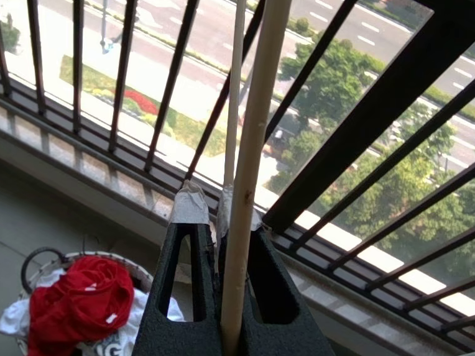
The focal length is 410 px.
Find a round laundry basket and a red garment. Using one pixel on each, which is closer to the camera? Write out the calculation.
Round laundry basket: at (66, 258), depth ≈ 106.5 cm
Red garment: at (80, 307), depth ≈ 91.7 cm
Depths: 91.7 < 106.5
Closer: red garment
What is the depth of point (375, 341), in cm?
121.5
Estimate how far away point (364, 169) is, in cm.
93.5
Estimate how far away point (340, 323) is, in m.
1.23
